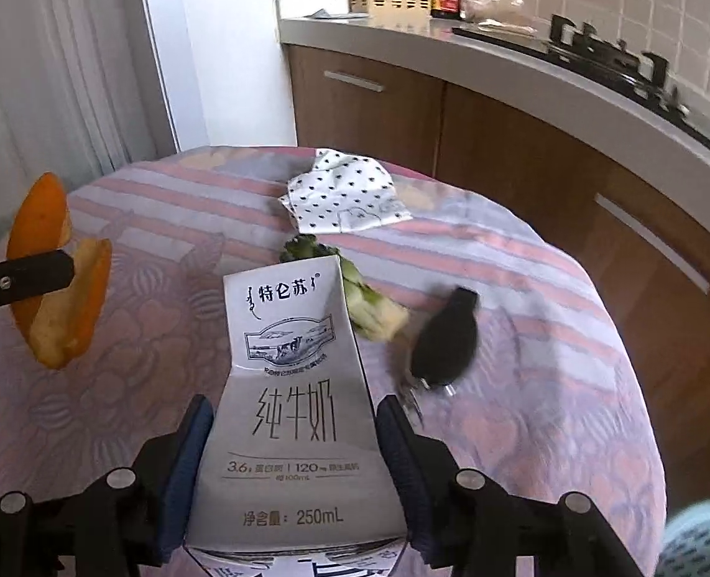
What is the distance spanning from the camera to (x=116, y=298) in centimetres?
22.1

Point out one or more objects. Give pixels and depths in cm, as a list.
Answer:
- peel (63, 295): 12.9 cm
- crumpled dotted paper (345, 193): 27.5 cm
- black key fob (445, 337): 20.1 cm
- table (548, 438): 16.8 cm
- green vegetable scrap (361, 300): 20.5 cm

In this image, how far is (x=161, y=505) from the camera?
2.51 inches

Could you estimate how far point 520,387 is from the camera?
0.623 ft

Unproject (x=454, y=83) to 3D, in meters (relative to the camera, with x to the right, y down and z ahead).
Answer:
(0.123, -0.239, 0.393)

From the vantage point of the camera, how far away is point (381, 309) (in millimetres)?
204

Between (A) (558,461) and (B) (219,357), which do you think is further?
(B) (219,357)

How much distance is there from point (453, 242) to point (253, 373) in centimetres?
17.5

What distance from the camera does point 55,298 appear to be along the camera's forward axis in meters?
0.128

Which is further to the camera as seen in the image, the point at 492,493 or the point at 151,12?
the point at 151,12

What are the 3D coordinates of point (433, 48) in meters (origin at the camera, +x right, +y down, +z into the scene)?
(0.103, -0.285, 0.387)

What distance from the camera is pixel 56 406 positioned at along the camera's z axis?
0.538 ft

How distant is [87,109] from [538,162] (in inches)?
38.55

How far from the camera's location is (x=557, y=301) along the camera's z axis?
0.755 ft

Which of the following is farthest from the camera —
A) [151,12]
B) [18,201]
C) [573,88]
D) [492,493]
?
[18,201]

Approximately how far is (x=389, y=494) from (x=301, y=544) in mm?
27

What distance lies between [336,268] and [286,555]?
0.116 m

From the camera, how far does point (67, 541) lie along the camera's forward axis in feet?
0.161
